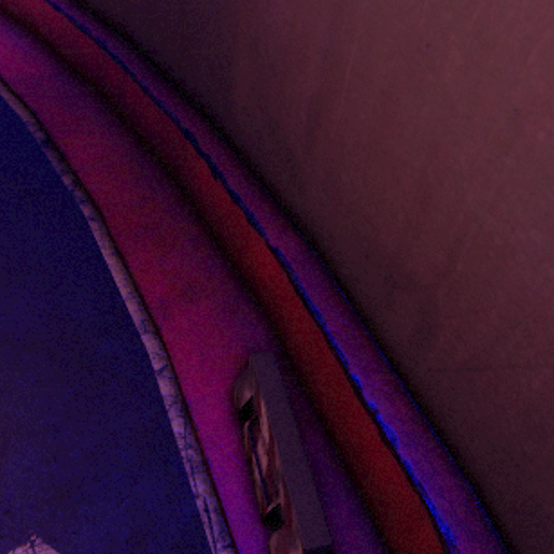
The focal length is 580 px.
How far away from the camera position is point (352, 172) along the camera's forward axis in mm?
7096

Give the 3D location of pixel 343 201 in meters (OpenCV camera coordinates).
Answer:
(0.85, -0.96, 7.41)

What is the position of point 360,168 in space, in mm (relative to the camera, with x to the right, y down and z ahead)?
(985, -1286, 6934)

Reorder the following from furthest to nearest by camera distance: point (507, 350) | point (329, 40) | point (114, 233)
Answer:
point (114, 233) > point (329, 40) > point (507, 350)

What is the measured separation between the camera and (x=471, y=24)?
495 centimetres

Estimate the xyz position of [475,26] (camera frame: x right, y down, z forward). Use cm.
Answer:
(167, -211, 492)

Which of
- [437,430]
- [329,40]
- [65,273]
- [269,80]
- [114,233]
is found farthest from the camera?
[114,233]

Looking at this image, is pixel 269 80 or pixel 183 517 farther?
pixel 269 80

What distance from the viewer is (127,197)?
10.7 meters

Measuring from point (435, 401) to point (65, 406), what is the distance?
4.68 meters

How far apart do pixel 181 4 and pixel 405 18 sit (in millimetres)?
5891

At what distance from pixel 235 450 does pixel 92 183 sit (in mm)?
6156

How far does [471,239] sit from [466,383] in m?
1.47

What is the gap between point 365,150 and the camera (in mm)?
6765

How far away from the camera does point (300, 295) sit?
25.4ft

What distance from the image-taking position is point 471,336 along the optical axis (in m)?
5.59

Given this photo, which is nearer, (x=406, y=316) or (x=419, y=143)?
(x=419, y=143)

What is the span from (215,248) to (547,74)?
6.57 metres

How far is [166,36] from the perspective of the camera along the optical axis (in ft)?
36.5

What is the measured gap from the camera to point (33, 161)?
11388 mm

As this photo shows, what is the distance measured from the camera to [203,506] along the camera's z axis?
22.4 feet

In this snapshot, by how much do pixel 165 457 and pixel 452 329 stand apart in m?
3.86

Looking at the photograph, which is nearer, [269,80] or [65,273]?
[269,80]
